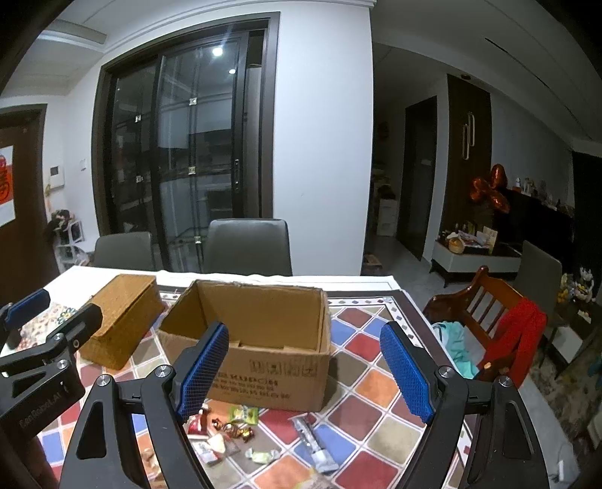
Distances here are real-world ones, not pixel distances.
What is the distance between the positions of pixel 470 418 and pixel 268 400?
350 mm

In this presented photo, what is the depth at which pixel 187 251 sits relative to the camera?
1672 mm

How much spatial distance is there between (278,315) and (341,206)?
1.13 metres

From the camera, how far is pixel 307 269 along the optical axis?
1.58 meters

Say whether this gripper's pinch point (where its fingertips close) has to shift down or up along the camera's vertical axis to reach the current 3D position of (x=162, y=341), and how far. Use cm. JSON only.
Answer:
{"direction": "down", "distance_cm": 7.6}

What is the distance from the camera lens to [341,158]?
4.244 feet

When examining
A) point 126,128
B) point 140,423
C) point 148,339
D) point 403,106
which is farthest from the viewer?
point 403,106

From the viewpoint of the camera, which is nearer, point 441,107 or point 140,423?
point 140,423

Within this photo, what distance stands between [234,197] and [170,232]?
637 mm

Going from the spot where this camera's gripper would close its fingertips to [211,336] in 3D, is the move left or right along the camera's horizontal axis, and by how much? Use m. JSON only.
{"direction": "left", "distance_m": 0.043}

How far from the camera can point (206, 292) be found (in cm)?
39.3

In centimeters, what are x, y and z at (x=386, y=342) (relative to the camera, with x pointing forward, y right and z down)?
(10.6, 4.1, 4.2)

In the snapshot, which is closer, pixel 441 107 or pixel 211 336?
pixel 211 336

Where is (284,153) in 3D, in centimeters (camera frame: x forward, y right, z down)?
(127.9, -12.0, -63.0)

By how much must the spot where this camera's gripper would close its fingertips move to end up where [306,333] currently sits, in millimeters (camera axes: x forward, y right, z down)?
(287, 3, 101)

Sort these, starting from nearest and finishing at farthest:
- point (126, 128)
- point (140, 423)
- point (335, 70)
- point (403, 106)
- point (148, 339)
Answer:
1. point (140, 423)
2. point (148, 339)
3. point (335, 70)
4. point (126, 128)
5. point (403, 106)

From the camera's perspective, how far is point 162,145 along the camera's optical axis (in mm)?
1319

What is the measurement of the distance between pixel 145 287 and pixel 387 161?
13.063ft

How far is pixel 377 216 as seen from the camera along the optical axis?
343.7 cm

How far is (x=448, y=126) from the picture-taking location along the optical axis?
182.2 centimetres

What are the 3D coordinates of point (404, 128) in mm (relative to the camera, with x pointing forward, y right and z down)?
(2952, 1550, -2029)

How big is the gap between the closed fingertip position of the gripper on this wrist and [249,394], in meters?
0.24

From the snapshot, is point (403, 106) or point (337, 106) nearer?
point (337, 106)

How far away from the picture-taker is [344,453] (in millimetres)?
242

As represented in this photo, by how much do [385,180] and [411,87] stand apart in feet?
5.51

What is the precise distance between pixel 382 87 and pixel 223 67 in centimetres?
279.1

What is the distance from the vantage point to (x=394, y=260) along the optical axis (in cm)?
275.1
